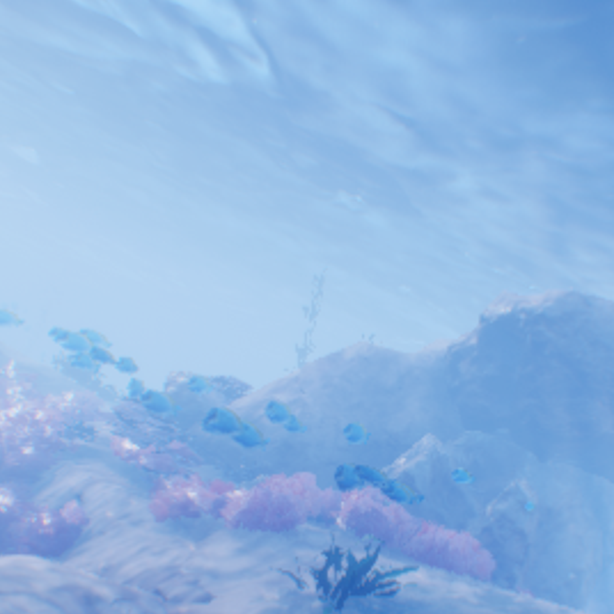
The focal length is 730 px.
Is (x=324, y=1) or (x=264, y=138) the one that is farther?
(x=264, y=138)

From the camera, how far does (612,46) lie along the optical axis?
603 inches

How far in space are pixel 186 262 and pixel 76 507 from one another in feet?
152

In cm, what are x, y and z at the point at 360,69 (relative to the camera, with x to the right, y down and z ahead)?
(150, -586, 2028)

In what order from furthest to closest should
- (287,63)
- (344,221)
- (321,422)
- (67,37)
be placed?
(344,221) → (67,37) → (287,63) → (321,422)

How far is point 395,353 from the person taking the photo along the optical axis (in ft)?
62.6

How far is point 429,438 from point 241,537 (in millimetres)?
5840

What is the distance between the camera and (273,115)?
2533 centimetres

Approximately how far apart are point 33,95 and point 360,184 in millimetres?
14659

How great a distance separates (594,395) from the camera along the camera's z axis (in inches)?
645

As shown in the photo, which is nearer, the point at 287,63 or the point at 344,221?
the point at 287,63

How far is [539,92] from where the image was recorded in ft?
58.5

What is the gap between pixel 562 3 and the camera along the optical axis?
14.8 m

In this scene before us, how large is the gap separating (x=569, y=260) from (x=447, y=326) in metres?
18.6

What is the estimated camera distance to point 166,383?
19750mm

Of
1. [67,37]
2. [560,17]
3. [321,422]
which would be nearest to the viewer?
[560,17]

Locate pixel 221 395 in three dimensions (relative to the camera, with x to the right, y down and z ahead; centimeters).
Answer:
(-230, 257, 2031)

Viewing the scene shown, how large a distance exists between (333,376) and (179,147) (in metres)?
16.9

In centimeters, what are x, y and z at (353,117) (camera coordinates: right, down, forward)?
(151, -534, 2308)

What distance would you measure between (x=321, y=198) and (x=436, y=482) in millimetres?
17992

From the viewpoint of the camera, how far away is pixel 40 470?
1539 centimetres

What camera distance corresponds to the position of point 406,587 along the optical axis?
390 inches

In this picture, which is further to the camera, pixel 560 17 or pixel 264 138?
pixel 264 138
